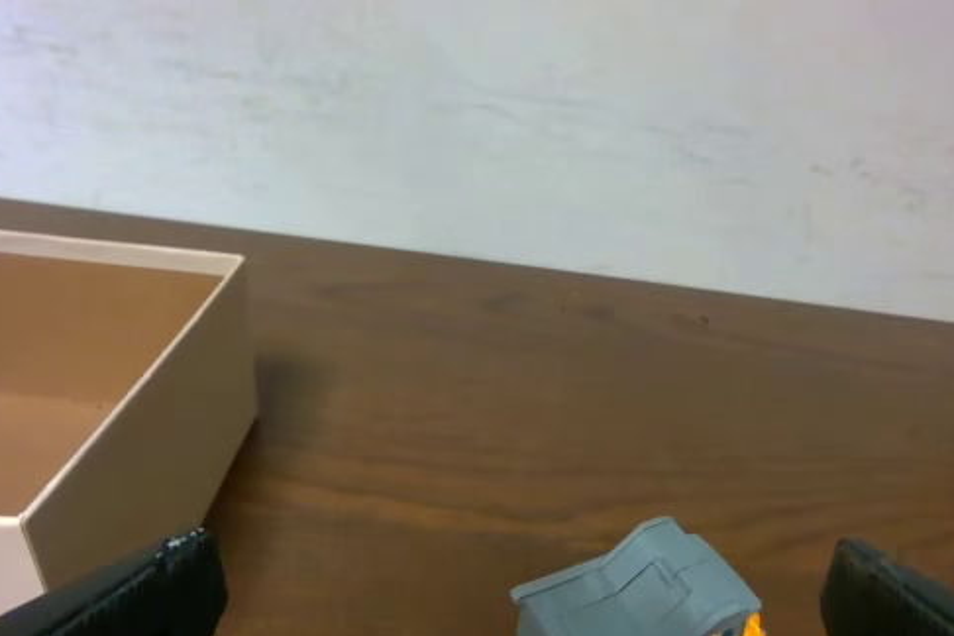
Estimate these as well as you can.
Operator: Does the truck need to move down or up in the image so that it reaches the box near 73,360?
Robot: Up
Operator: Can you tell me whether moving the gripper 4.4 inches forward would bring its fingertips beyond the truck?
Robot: Yes
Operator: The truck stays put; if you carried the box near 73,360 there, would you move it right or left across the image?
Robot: Right
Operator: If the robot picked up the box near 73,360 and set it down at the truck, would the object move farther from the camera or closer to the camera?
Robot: Closer
